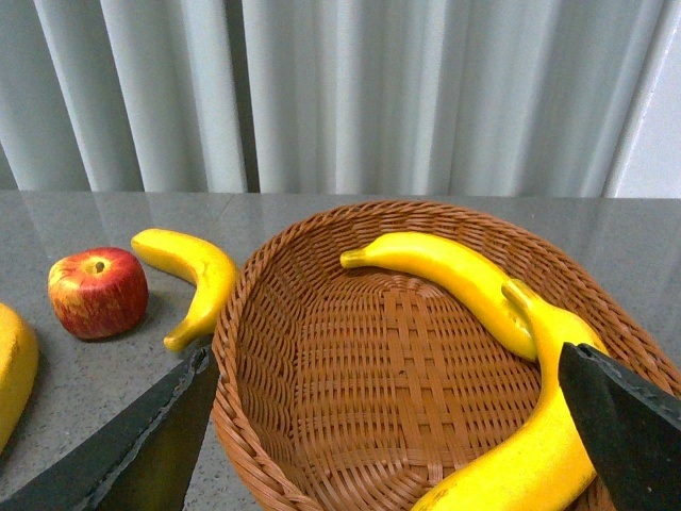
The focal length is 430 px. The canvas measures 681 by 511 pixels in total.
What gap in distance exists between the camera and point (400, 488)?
0.730 feet

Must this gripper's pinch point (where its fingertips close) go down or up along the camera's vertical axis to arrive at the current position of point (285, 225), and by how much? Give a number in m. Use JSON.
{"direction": "up", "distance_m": 0.067}

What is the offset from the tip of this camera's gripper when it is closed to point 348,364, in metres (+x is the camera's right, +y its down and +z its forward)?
(-0.003, 0.051, 0.200)

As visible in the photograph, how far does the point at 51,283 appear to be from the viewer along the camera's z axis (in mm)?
315

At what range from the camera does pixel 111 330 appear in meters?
0.332

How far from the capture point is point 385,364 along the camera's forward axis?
301mm

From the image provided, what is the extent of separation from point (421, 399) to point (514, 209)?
0.402 metres

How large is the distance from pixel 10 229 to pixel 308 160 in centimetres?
39.4

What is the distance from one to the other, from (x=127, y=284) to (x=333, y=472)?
215mm

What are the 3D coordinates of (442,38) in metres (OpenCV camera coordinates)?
(0.126, -0.277, 0.526)

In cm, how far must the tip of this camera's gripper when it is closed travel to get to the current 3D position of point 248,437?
10.7

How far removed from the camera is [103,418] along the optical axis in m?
0.272

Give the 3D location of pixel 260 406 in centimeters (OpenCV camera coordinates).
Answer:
(-4.6, 8.2, 23.7)

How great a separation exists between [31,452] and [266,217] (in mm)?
355

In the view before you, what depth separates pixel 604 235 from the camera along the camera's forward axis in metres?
0.513

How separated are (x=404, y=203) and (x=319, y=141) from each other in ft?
0.862

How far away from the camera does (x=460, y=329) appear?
334mm

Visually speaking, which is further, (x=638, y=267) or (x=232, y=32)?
(x=232, y=32)

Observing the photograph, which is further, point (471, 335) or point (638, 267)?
point (638, 267)

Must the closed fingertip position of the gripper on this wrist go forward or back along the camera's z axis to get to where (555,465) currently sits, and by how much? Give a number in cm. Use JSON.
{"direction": "forward", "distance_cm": 9.1}

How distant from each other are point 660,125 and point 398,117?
353 millimetres

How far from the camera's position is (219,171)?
2.049ft

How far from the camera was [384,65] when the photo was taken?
22.49 inches

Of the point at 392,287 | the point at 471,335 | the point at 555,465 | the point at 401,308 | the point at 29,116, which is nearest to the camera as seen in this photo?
the point at 555,465

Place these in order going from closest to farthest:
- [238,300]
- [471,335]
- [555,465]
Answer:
[555,465] < [238,300] < [471,335]

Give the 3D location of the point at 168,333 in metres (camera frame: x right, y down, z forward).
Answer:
(-0.142, 0.060, 0.346)

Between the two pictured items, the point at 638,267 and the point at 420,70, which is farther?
the point at 420,70
